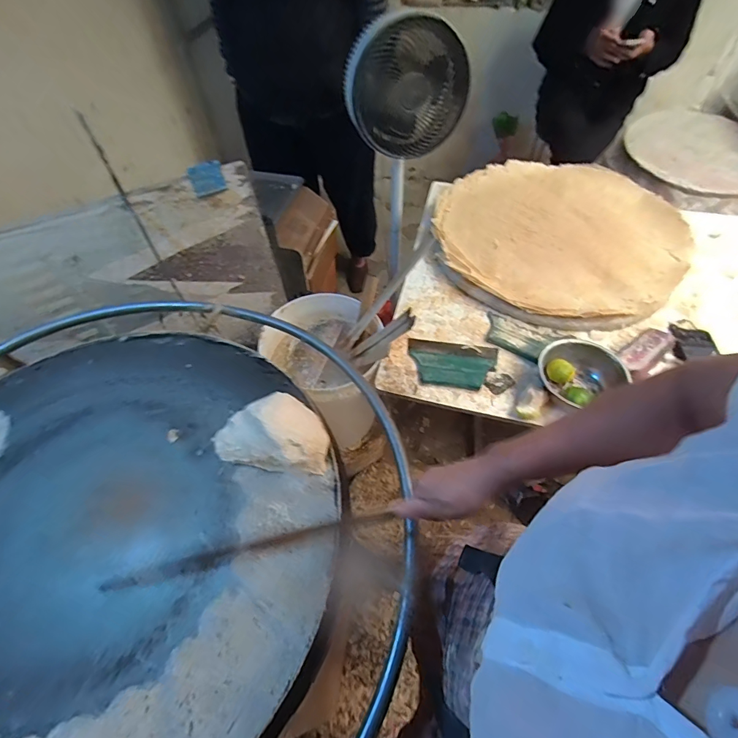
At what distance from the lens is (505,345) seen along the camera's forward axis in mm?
908

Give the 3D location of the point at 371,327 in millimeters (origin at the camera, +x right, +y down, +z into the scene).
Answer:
(5, -104, 1012)

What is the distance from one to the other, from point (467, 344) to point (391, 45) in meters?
0.686

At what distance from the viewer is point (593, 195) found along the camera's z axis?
1.152 meters

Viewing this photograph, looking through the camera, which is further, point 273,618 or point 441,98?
point 441,98

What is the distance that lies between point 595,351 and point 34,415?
3.266 ft

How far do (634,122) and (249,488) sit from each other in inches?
88.66

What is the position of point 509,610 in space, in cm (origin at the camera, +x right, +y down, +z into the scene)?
(9.3, 16.0, 27.0)

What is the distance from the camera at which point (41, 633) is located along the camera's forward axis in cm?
44.7

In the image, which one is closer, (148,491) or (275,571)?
(275,571)

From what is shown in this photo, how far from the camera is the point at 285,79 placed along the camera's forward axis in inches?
54.35

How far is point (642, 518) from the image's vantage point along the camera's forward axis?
21.9 cm

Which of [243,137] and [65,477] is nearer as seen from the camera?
[65,477]

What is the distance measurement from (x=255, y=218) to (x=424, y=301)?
439 mm

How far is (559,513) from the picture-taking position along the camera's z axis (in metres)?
0.268

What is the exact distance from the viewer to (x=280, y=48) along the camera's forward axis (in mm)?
1314

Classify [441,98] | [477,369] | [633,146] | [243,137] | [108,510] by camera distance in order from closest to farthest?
[108,510] < [477,369] < [441,98] < [243,137] < [633,146]

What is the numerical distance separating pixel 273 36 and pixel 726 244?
144.5cm

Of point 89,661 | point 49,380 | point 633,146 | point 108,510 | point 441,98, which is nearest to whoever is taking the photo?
point 89,661

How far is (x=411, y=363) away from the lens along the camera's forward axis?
2.890 ft

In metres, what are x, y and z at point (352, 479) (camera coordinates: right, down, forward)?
(-0.047, 0.318, 1.182)

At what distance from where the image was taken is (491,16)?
185.2cm

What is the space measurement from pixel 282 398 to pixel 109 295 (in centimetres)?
58.0
